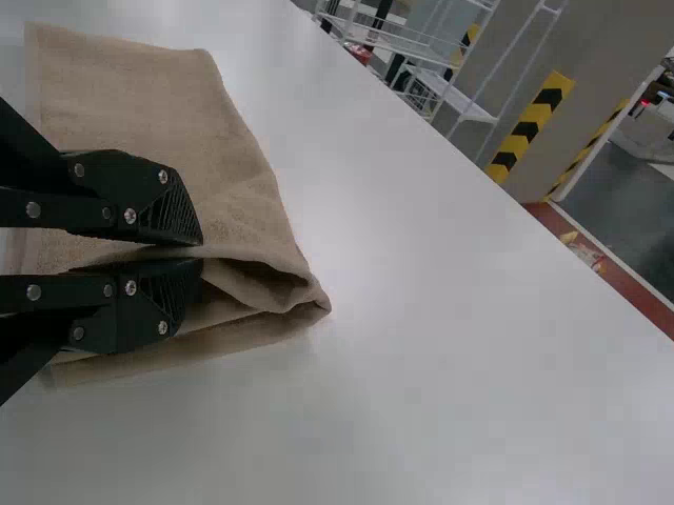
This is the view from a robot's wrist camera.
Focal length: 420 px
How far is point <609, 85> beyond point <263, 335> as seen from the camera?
197.6 cm.
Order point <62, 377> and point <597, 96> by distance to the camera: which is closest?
Point <62, 377>.
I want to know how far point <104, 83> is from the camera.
37.9 cm.
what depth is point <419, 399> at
26.4 cm.
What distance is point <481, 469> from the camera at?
24.4 cm.
